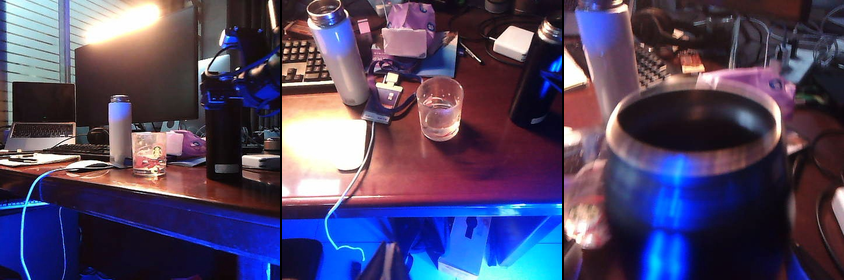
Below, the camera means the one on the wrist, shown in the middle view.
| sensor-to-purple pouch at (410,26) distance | 0.564 m |
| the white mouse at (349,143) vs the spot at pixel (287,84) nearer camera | the white mouse at (349,143) |
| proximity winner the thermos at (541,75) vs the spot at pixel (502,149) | the thermos at (541,75) |
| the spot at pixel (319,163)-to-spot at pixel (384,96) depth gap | 0.081 m |
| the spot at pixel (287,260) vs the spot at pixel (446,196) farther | the spot at pixel (287,260) |
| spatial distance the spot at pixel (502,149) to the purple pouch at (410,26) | 0.318 m |
